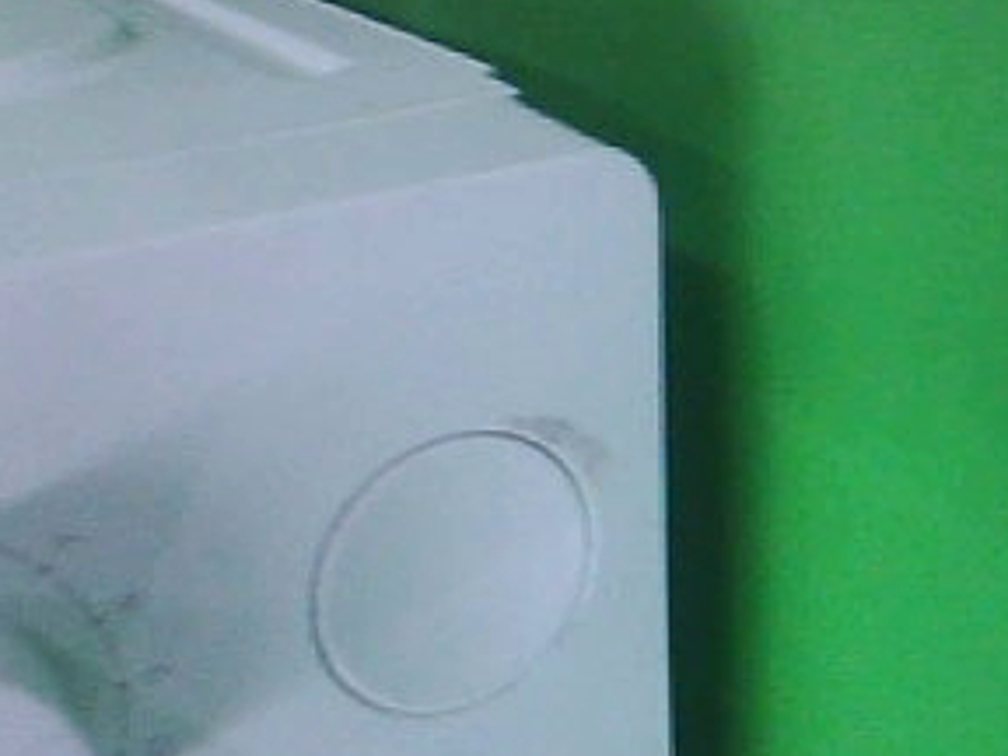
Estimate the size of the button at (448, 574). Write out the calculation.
Real size ≈ 3.3 cm
Opposite edges: (355, 691), (545, 453)
Apparent size = √((545 − 355)² + (691 − 453)²) = 305 px
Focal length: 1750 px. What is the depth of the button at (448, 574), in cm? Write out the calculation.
Depth = focal length × real size / apparent size = 1750 × 3.3 / 305 = 18.9 cm
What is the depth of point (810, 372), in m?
0.20
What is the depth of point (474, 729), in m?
0.20
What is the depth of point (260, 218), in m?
0.17
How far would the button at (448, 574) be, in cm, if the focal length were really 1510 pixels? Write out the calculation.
Depth = focal length × real size / apparent size = 1510 × 3.3 / 305 = 16.3 cm
